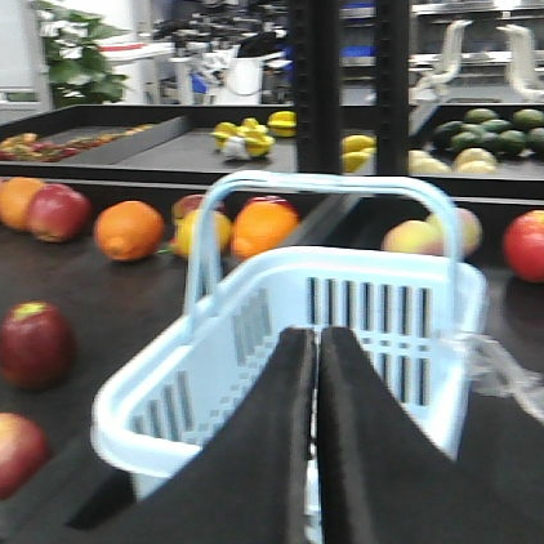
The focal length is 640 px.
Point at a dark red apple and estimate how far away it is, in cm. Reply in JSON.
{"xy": [36, 338], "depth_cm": 61.6}
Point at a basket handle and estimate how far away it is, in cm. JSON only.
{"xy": [205, 261], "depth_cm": 47.5}
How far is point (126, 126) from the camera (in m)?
2.036
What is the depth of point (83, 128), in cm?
204.8
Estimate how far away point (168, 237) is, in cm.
105.5
